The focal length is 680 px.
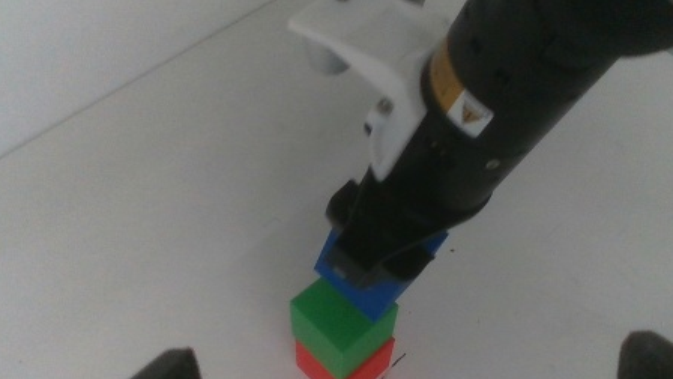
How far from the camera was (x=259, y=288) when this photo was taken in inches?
22.41

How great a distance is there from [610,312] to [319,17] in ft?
1.26

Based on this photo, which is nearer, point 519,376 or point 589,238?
point 519,376

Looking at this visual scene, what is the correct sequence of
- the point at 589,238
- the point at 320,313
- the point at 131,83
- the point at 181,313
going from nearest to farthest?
the point at 320,313
the point at 181,313
the point at 589,238
the point at 131,83

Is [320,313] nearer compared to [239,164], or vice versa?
[320,313]

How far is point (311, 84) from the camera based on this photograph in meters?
0.71

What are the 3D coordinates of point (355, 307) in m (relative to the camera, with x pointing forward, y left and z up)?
(0.418, -0.011, -0.073)

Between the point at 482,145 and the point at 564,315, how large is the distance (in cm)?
33.0

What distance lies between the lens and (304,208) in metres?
0.62

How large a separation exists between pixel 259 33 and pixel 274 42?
0.02 metres

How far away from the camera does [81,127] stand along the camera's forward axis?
0.67 m

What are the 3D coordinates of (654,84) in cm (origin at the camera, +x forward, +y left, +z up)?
(71.3, -34.2, 11.3)

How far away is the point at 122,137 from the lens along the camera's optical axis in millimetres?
664

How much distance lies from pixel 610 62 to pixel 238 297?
402 mm

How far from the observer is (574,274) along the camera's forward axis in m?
0.57

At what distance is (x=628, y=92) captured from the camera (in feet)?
2.31

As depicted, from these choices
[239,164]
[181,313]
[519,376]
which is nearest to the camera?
[519,376]

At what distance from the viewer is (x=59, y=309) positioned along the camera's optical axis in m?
0.56

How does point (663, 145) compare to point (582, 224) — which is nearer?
point (582, 224)

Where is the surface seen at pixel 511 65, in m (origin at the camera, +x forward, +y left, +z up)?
(0.234, -0.061, 0.043)

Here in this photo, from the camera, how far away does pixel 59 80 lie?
62.3 cm

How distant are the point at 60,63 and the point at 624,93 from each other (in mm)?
545

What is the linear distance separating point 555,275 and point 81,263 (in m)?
0.40
